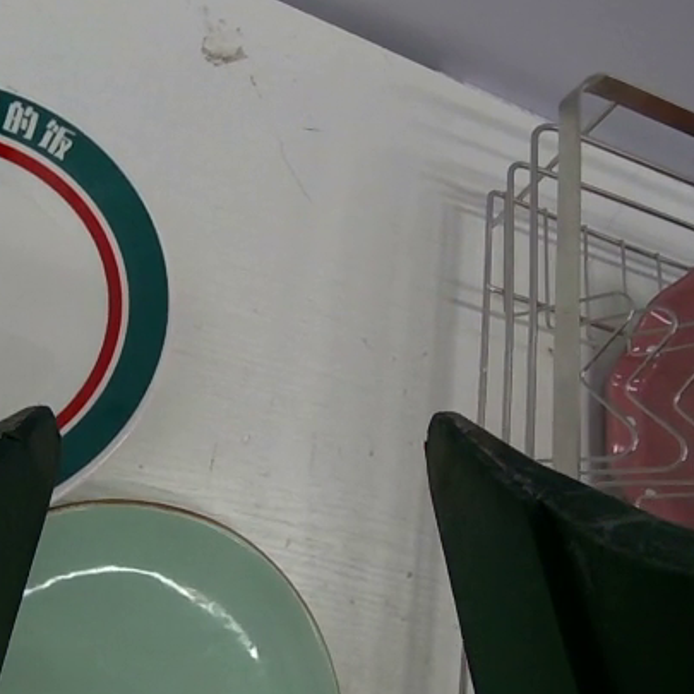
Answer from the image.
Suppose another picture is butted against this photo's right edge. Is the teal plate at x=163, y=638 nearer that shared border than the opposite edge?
No

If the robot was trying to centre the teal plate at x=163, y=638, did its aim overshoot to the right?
Yes

